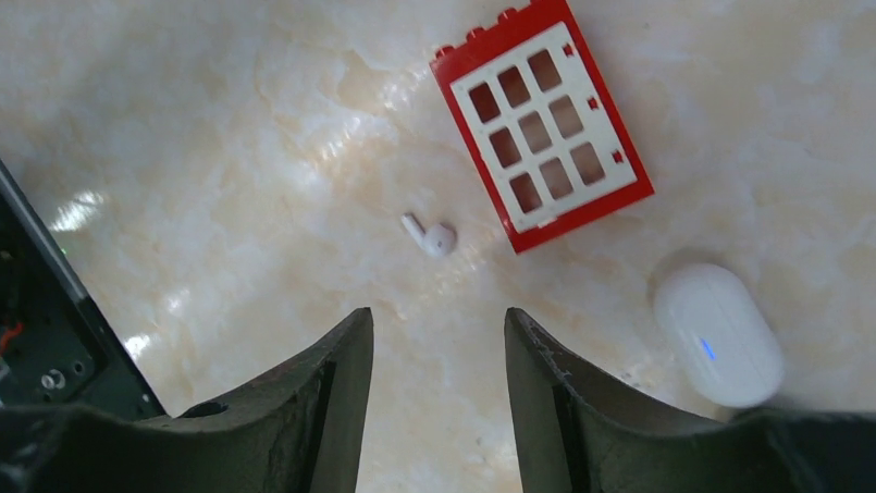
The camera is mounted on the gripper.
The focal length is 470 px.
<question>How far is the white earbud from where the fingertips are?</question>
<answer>9.8cm</answer>
